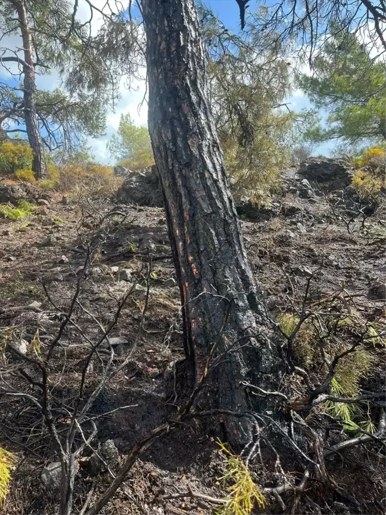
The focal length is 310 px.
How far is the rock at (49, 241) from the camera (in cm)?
396.7
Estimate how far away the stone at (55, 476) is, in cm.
111.5
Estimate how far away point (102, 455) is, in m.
1.198
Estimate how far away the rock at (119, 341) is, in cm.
195.7
